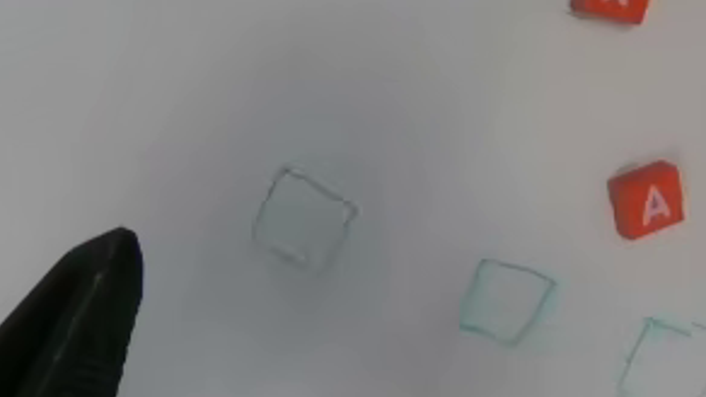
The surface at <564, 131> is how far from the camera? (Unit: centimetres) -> Depth: 37.6 centimetres.
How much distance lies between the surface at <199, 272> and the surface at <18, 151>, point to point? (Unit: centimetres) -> approx 9.2 centimetres
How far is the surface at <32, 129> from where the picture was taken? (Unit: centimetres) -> 33.0 centimetres from the camera.
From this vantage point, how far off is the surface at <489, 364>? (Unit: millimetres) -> 404 millimetres, roughly.
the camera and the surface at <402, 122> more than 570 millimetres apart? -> No.
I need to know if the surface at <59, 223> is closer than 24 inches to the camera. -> Yes.
